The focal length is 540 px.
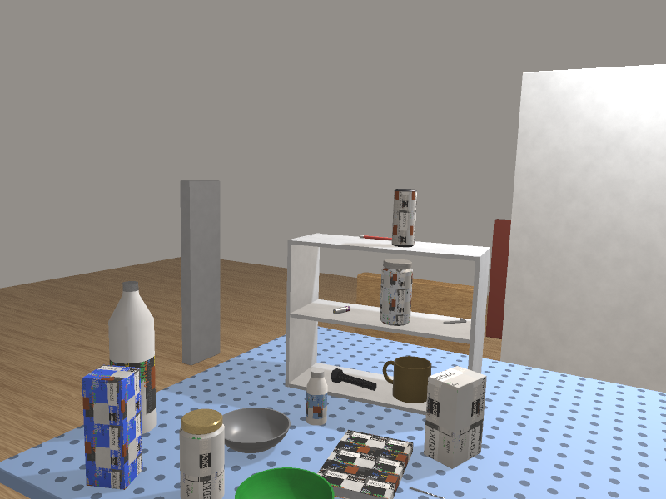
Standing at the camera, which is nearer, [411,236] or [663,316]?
[411,236]

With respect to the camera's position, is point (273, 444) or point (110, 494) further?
point (273, 444)

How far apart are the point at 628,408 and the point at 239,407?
931 millimetres

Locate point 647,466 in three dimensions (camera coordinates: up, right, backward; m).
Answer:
(-0.420, 0.609, -1.043)

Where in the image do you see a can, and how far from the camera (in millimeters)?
[404, 217], 1239 millimeters

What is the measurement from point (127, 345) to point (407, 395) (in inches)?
25.06

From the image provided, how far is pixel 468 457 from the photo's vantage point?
1044 mm

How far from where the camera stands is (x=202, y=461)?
0.856m

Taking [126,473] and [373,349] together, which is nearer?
[126,473]

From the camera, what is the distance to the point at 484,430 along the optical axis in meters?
1.169

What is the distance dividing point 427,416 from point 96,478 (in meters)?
0.606

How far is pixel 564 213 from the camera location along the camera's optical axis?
1.894 m

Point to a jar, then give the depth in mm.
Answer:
(395, 292), 1242 mm

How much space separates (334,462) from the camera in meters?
0.987

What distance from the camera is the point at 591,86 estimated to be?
5.935 feet

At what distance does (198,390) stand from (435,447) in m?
0.608

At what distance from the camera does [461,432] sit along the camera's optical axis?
3.334 feet

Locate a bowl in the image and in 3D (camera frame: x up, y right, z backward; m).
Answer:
(254, 429), at (-0.377, -0.164, -1.125)

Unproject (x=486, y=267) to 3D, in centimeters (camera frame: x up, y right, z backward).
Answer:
(-4.2, 35.8, -125.7)

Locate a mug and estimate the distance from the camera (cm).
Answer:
(410, 379), 126.5 cm

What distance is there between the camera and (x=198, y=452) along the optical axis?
853 millimetres
